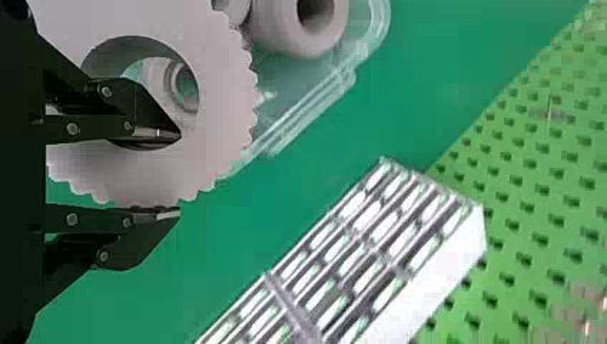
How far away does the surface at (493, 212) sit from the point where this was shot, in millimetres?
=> 628 mm
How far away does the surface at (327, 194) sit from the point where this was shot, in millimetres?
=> 607 mm
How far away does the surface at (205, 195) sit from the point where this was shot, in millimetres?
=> 464 mm
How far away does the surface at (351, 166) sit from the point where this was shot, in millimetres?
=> 614 mm
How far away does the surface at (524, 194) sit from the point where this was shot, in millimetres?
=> 622 mm
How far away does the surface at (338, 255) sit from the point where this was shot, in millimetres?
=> 546 mm
